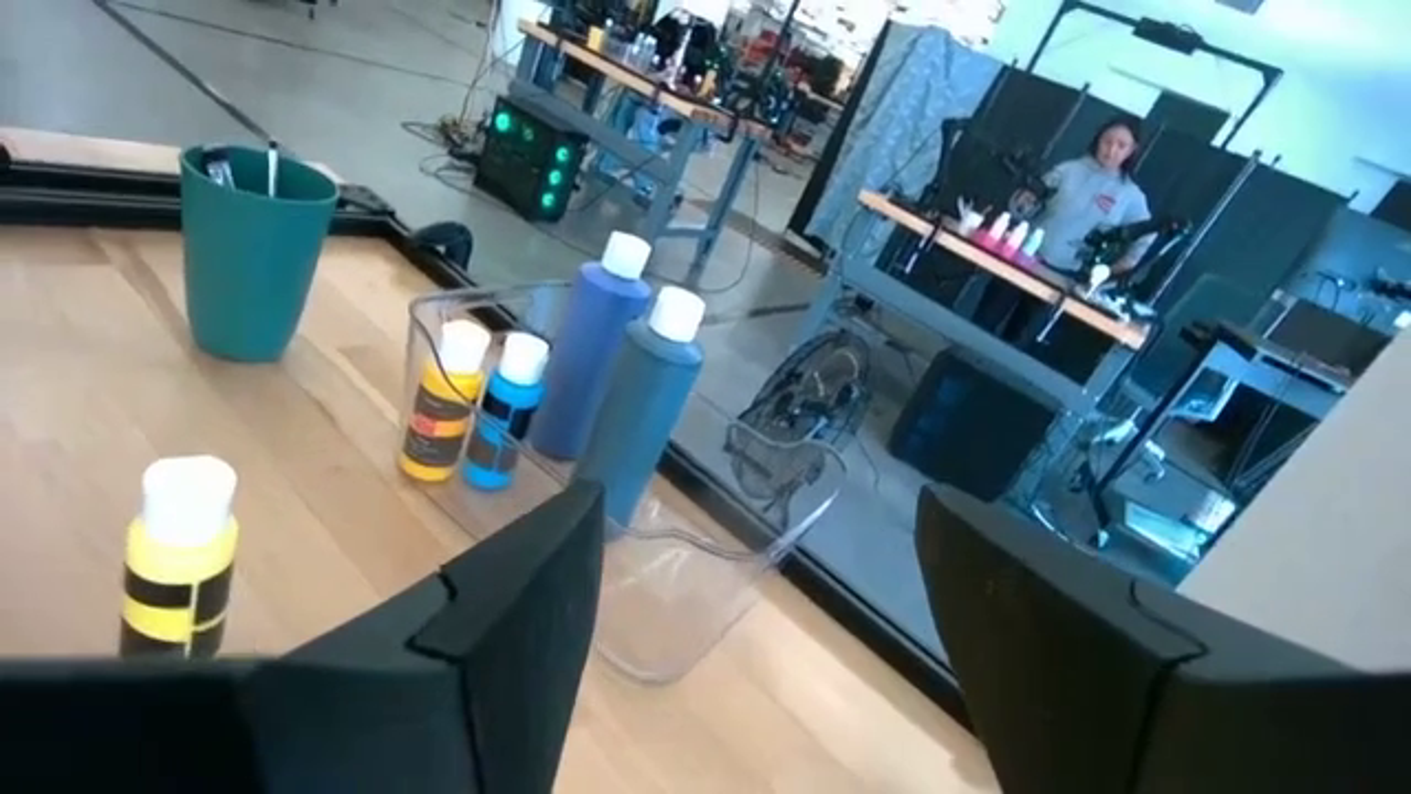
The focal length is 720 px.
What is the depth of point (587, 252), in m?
3.521
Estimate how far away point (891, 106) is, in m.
4.184
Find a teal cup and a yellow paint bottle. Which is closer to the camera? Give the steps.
Teal cup: pixel (252, 234), depth ≈ 42.7 cm
Yellow paint bottle: pixel (184, 532), depth ≈ 24.9 cm
Depths: 24.9 < 42.7
Closer: yellow paint bottle
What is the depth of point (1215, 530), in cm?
298.0
